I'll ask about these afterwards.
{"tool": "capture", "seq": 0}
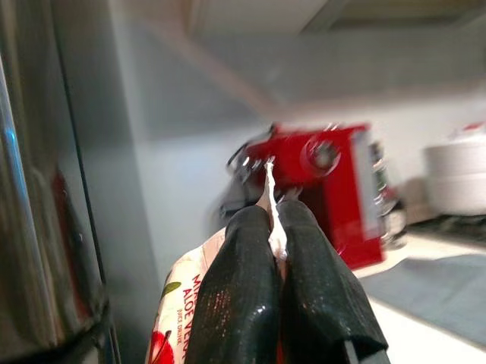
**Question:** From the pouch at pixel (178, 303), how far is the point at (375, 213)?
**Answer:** 59.5 cm.

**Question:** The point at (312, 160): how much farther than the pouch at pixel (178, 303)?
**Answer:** 46.1 cm.

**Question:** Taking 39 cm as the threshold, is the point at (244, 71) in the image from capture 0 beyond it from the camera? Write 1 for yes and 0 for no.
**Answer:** 1

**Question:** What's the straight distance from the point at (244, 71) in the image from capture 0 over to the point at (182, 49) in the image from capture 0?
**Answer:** 16.6 cm.

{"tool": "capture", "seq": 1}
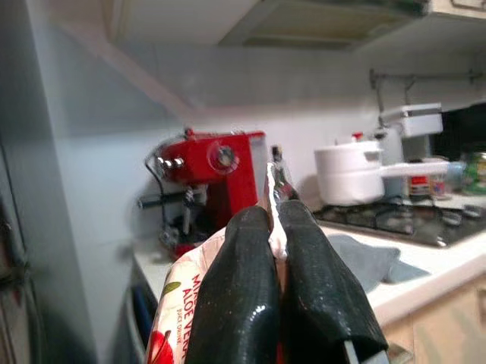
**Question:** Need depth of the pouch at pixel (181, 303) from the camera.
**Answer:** 10.5 cm.

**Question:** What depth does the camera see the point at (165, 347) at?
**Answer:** 8.8 cm.

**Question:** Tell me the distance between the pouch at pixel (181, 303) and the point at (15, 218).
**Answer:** 79.8 cm.

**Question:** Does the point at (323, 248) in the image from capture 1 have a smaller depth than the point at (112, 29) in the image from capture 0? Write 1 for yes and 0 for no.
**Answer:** 1

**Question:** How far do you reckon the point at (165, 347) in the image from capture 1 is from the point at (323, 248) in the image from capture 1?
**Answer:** 5.7 cm.

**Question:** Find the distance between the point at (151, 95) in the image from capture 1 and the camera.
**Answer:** 84.6 cm.

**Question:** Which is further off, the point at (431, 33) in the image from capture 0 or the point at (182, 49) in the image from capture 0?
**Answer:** The point at (431, 33) in the image from capture 0.

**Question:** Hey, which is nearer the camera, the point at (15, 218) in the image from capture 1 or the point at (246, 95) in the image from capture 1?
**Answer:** The point at (15, 218) in the image from capture 1.

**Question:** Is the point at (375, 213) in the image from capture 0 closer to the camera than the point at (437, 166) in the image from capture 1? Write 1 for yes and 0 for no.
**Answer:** 1

